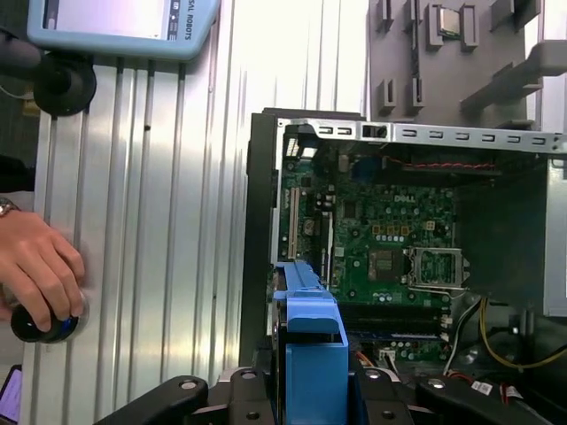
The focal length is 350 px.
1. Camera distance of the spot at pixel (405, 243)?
Maybe 43.8 cm.
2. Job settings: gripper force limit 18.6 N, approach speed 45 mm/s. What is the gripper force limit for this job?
18.6 N
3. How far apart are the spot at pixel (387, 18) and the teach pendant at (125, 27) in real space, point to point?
I'd say 32.9 cm.
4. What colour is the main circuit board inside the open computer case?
The circuit board is green.
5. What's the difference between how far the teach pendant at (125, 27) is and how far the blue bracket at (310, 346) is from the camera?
The teach pendant at (125, 27) sits 31.1 cm further back.
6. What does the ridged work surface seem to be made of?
Metal, probably aluminium
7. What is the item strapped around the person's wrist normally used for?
Telling the time
